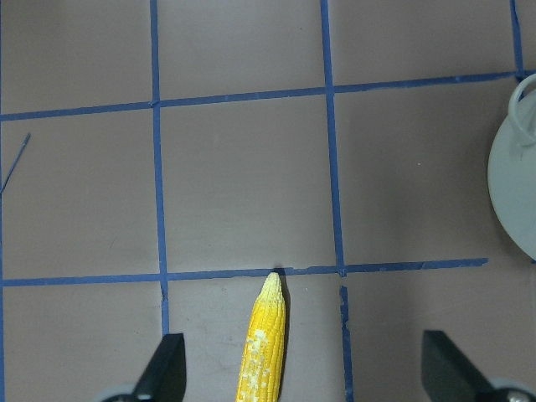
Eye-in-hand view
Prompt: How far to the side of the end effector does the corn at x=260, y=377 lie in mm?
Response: 25 mm to the left.

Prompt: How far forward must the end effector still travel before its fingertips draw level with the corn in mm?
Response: 290 mm.

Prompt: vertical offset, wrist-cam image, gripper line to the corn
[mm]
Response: 185 mm down.

